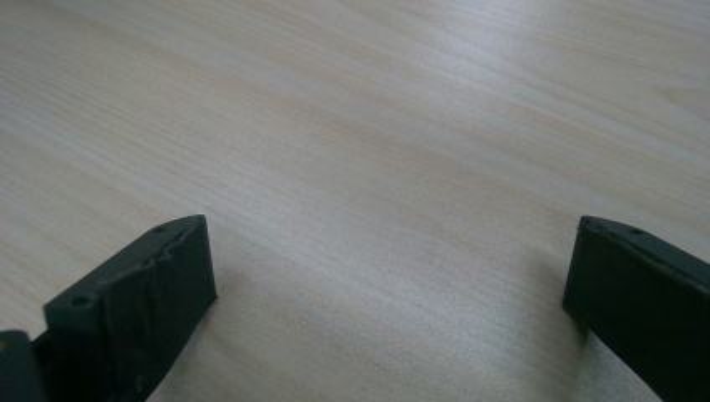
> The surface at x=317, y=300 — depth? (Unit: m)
0.106 m
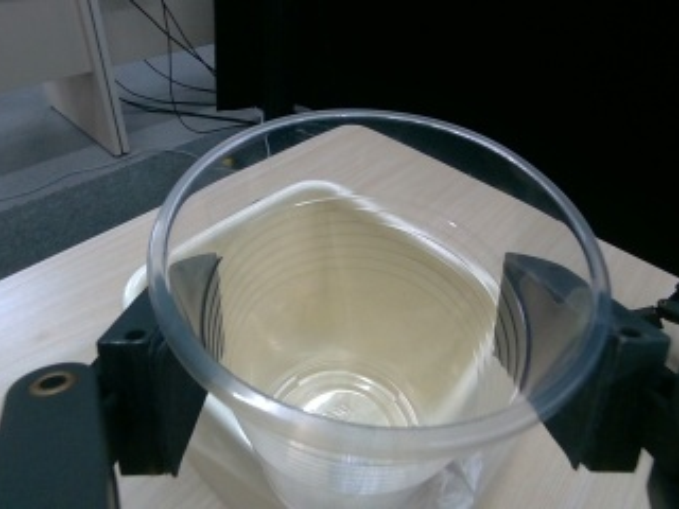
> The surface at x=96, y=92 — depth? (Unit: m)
1.570 m
